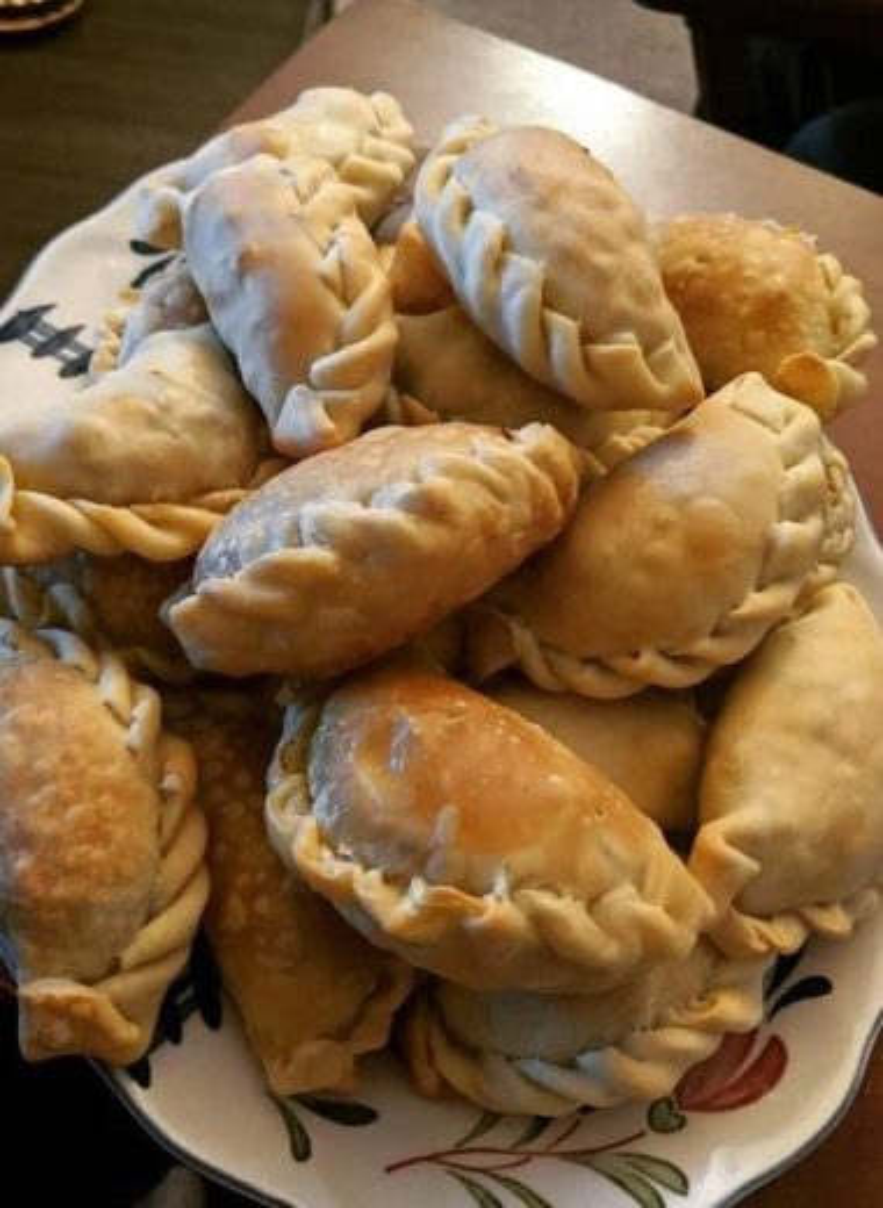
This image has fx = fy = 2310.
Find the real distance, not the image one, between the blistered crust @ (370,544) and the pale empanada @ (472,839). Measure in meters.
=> 0.085 meters
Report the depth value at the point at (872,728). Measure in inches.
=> 26.4 inches
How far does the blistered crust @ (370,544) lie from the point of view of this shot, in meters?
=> 0.623 meters
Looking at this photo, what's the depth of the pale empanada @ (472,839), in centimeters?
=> 60.2 centimeters
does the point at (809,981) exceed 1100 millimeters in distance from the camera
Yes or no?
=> no
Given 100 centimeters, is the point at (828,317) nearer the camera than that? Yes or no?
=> yes
